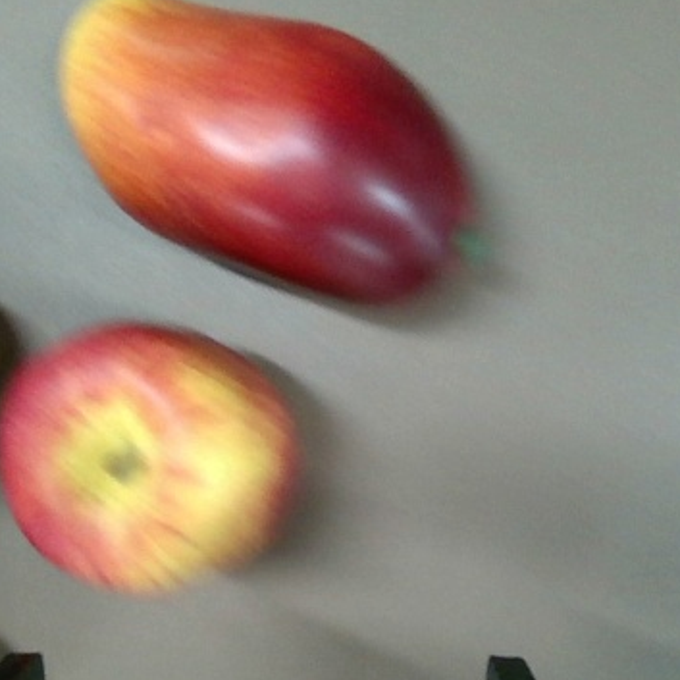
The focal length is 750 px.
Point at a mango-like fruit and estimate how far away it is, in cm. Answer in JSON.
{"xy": [261, 139], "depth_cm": 17.4}
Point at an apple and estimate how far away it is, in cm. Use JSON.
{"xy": [149, 442], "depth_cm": 17.6}
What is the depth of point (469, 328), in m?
0.22
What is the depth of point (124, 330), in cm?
18.7
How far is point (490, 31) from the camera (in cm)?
21.8
